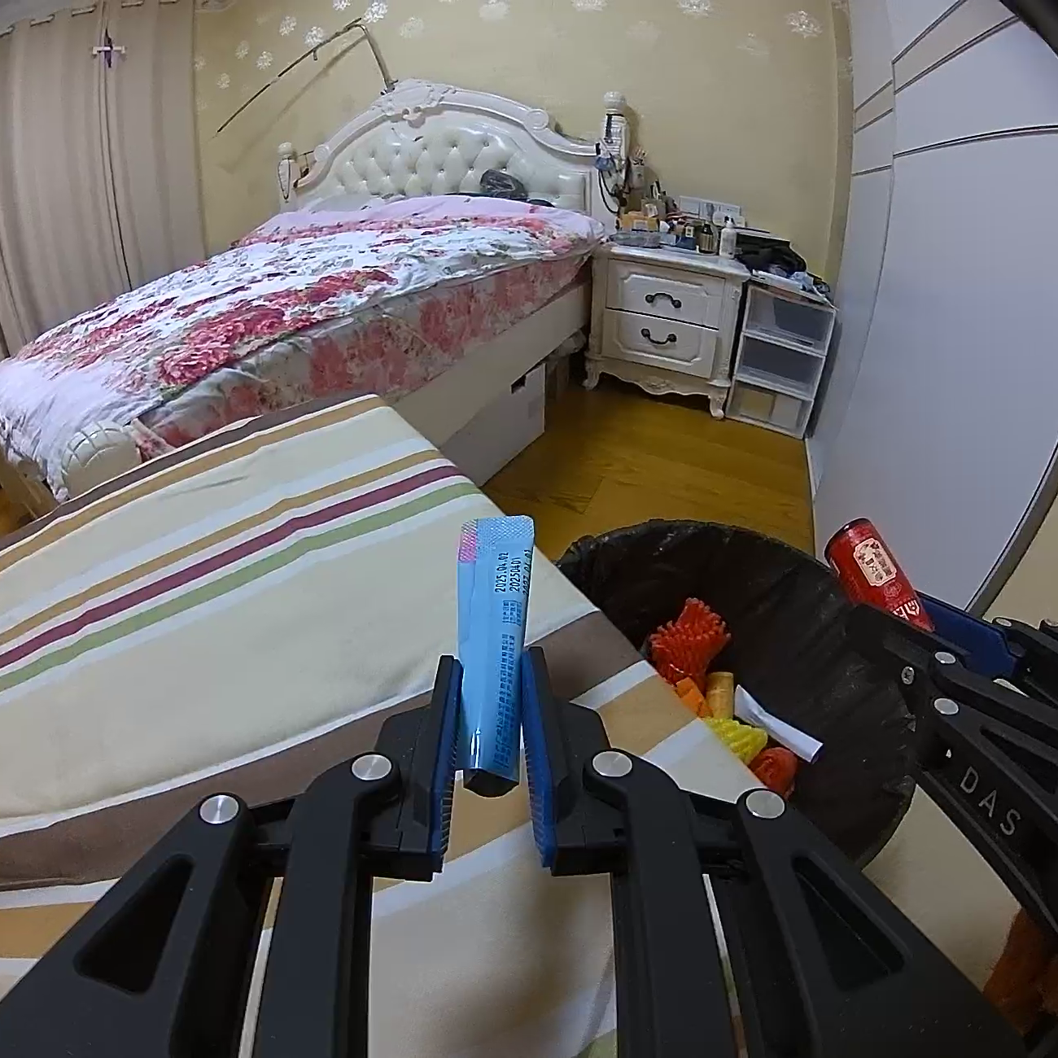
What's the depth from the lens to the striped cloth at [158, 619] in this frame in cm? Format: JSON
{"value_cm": 20.4}
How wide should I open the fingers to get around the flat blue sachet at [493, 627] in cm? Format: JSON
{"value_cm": 1.6}
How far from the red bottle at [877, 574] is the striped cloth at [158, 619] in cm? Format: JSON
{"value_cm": 30.3}
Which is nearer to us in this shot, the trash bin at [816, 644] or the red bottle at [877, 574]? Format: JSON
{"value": "red bottle"}
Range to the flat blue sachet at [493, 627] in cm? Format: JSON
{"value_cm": 12.7}
